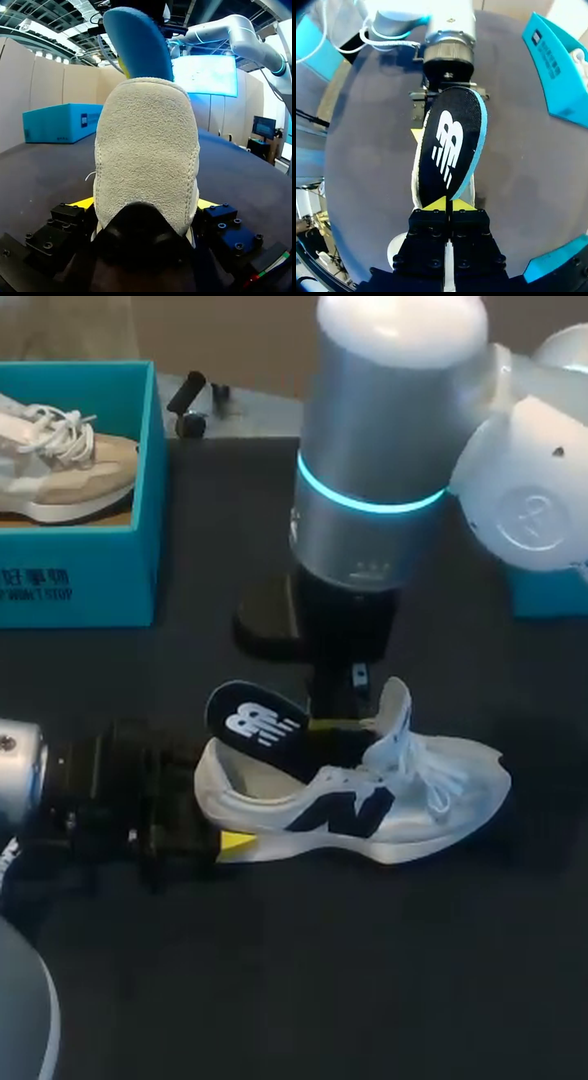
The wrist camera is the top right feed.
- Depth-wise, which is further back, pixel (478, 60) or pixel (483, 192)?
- Pixel (478, 60) is more distant.
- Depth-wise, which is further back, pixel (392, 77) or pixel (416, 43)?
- Pixel (392, 77) is more distant.
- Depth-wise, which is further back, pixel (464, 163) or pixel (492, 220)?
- Pixel (492, 220) is more distant.
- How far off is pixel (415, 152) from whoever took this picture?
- It's roughly 25.4 centimeters from the lens.
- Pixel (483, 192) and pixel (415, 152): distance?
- 15.9 centimeters or so.
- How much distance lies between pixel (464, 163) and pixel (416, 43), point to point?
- I'd say 25.0 centimeters.
